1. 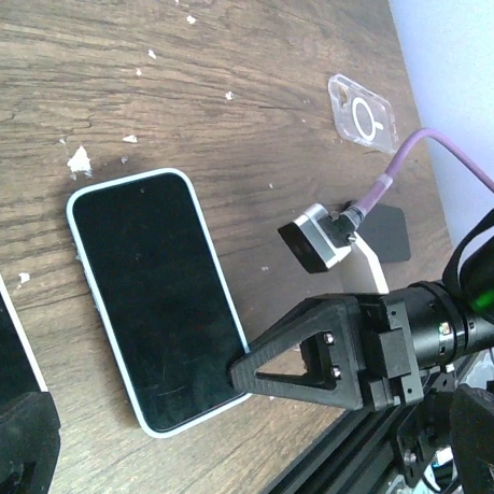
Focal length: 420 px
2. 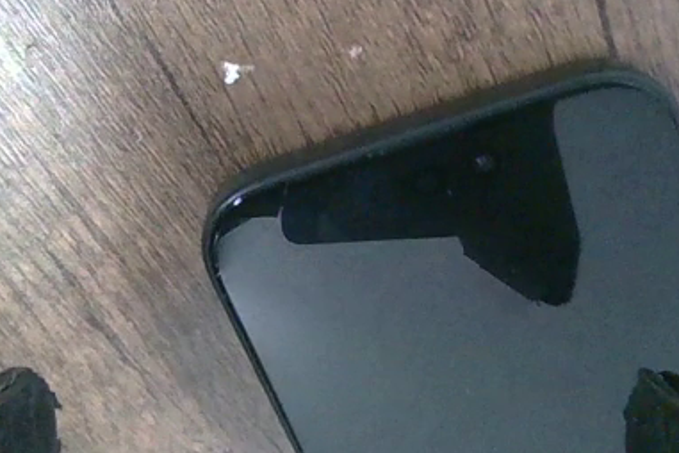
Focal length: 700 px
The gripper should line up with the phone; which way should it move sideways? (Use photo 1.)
left
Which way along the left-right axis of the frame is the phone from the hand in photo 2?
right
